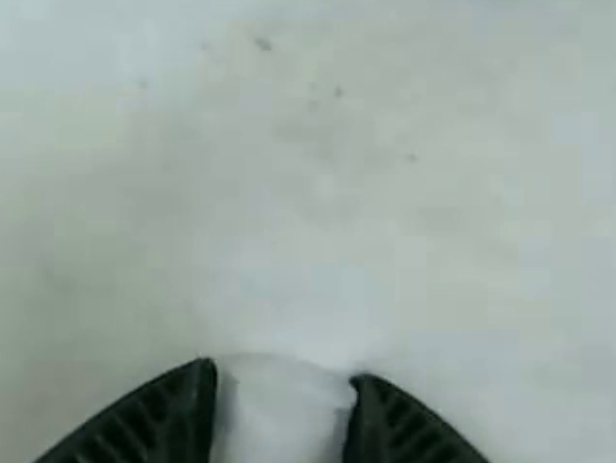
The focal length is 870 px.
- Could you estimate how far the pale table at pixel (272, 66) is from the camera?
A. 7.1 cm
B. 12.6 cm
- B
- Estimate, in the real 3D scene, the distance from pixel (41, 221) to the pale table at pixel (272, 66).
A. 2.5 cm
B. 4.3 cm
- B
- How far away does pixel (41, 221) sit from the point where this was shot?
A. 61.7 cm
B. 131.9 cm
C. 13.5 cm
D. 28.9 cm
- C
